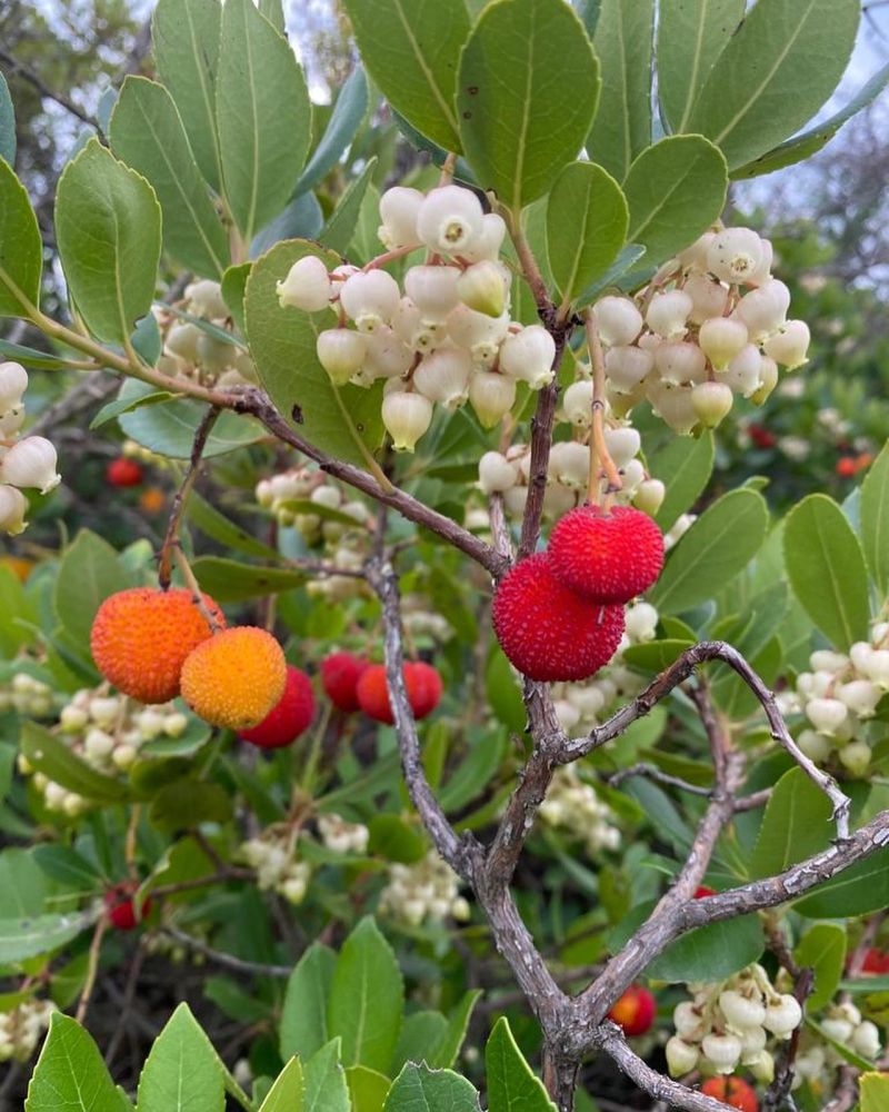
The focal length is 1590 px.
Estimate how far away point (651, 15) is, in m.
0.232
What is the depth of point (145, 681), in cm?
26.8
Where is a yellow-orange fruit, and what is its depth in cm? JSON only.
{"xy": [149, 639], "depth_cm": 26.6}
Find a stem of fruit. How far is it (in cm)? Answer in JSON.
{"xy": [597, 429], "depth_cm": 22.0}
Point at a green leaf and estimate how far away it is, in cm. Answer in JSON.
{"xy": [302, 367], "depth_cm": 23.7}
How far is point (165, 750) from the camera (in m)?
0.339
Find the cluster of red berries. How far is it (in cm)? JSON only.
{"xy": [577, 592], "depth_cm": 22.2}
